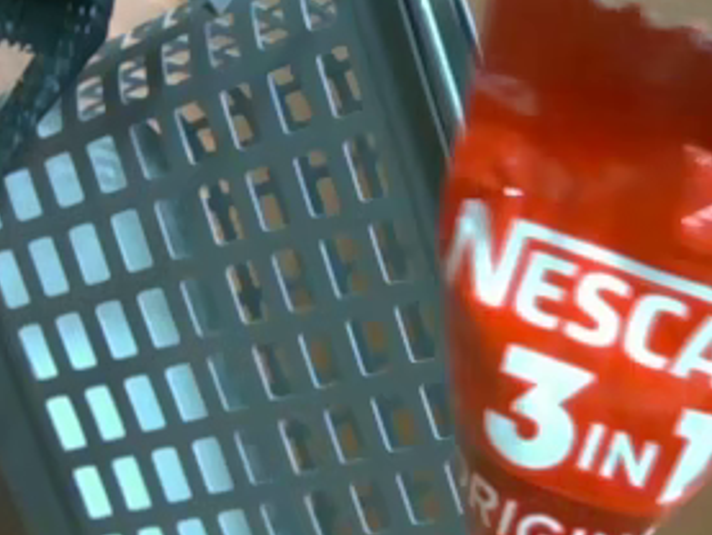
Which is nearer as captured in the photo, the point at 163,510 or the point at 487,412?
the point at 487,412

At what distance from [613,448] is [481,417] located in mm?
10

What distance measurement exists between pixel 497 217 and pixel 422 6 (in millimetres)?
284

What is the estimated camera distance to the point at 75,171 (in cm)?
39.4

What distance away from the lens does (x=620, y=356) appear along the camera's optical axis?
2.29 inches

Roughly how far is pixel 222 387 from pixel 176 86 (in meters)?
0.132

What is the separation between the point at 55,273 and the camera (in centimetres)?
40.7

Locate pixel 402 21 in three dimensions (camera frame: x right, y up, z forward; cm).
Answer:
(2.0, 9.7, 33.4)

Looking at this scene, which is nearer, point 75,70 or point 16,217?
point 75,70

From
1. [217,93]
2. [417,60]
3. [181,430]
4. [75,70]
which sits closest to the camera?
[75,70]

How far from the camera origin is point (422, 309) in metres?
0.350

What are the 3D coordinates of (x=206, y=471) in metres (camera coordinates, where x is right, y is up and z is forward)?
(-0.066, -0.094, 0.399)

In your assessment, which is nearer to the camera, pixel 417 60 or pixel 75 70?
pixel 75 70

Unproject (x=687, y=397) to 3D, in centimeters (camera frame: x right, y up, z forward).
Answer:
(2.4, -0.9, 5.7)

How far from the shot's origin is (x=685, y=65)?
0.188 ft

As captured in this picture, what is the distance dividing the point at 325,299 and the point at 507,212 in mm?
305

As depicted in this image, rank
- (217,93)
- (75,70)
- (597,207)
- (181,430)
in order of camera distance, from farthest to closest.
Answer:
(181,430) → (217,93) → (75,70) → (597,207)

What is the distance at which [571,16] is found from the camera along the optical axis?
0.194 feet

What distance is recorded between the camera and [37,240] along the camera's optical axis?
1.335ft

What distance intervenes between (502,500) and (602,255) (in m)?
0.021

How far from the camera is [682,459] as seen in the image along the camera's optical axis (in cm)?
5.9

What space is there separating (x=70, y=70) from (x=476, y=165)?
268 millimetres

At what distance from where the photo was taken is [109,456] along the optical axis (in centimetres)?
41.6
